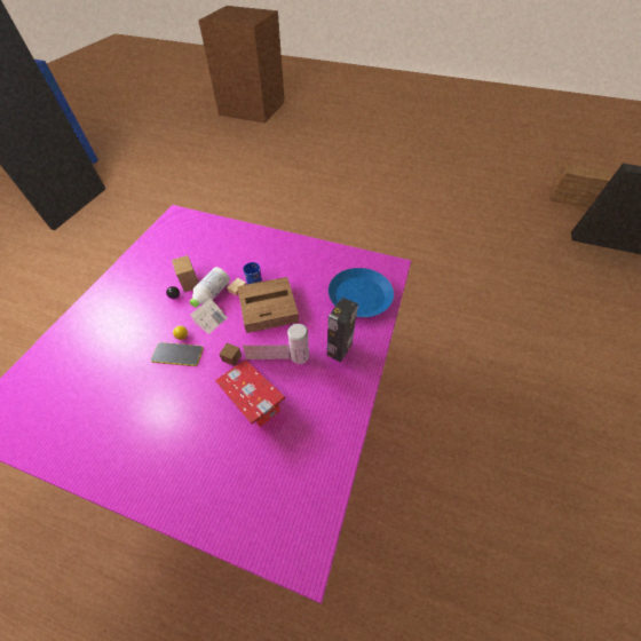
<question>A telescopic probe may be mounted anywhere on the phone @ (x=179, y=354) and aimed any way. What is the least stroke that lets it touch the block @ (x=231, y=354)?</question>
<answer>Approx. 2.5 in.</answer>
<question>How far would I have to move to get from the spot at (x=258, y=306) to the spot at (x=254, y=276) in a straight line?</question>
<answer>Approx. 4.8 in.</answer>
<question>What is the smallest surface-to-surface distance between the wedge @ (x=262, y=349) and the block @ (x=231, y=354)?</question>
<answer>Approx. 0.6 in.</answer>
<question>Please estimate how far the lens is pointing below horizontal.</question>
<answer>Approx. 54°.</answer>
